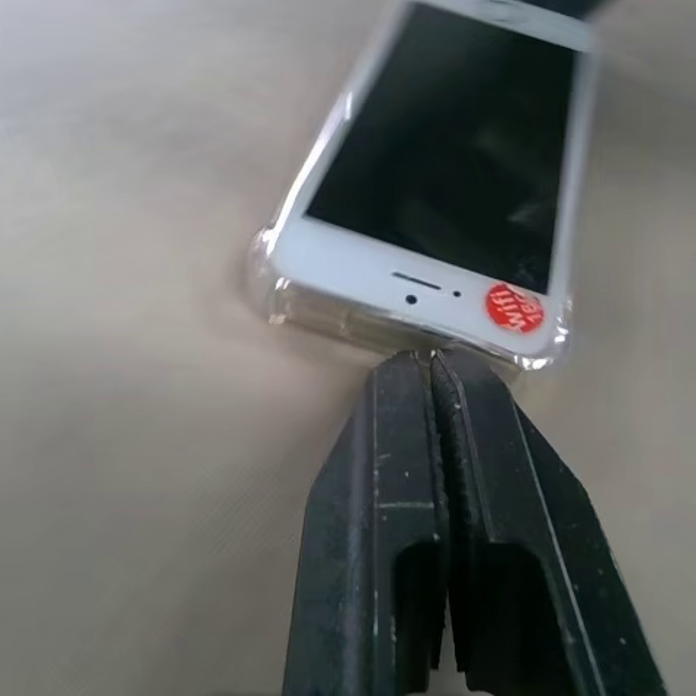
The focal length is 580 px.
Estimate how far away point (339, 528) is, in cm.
6.0
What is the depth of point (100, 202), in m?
0.115
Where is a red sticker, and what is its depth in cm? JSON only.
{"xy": [516, 311], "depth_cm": 10.7}
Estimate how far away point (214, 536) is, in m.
0.085
